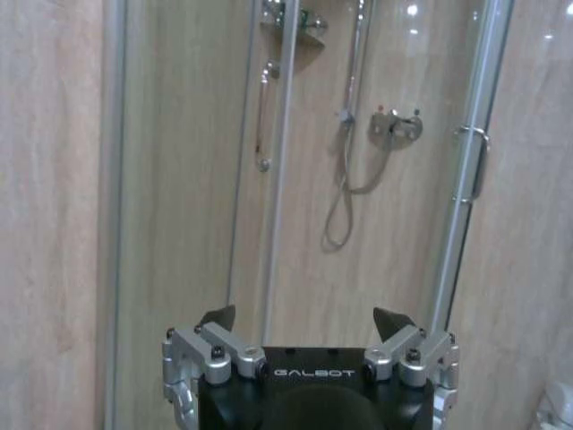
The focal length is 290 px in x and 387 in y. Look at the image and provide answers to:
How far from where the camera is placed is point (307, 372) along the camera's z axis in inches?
5.46

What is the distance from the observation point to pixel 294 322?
58.76 inches

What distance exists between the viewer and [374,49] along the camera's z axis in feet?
4.081

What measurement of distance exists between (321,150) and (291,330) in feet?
2.291

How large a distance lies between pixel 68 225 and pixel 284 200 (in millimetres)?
939

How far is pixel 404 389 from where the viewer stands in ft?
0.431

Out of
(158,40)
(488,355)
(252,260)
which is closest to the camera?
(252,260)

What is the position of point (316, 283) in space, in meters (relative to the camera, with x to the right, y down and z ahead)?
(0.126, 0.238, 1.431)

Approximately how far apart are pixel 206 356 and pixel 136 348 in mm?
845

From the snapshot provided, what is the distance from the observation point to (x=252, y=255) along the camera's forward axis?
641 mm

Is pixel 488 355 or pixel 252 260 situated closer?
pixel 252 260

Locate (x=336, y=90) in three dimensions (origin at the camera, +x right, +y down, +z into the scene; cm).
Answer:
(20.7, -43.9, 132.2)

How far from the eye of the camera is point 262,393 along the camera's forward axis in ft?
0.428

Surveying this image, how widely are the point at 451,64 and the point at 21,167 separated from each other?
1.347 metres

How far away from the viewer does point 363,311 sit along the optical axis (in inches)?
53.34

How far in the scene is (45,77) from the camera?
1.895ft

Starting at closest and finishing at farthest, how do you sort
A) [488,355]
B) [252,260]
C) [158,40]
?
[252,260], [158,40], [488,355]

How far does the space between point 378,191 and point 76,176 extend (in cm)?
107.8

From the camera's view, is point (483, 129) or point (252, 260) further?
point (483, 129)

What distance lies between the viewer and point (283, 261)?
1.476 m

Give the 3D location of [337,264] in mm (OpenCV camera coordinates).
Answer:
(224, 163, 1383)

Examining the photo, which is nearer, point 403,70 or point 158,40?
point 158,40

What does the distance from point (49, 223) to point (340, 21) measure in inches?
47.05
